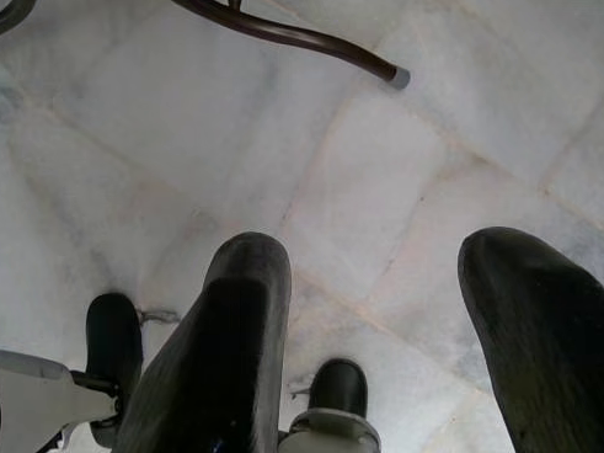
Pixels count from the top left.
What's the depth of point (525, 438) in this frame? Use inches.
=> approx. 2.9 inches
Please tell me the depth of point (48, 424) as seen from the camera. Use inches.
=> approx. 16.8 inches
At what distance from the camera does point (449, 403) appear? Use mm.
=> approx. 618 millimetres
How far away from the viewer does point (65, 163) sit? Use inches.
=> approx. 27.2 inches
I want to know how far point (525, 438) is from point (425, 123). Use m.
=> approx. 0.618 metres
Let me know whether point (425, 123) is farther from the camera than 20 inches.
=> yes
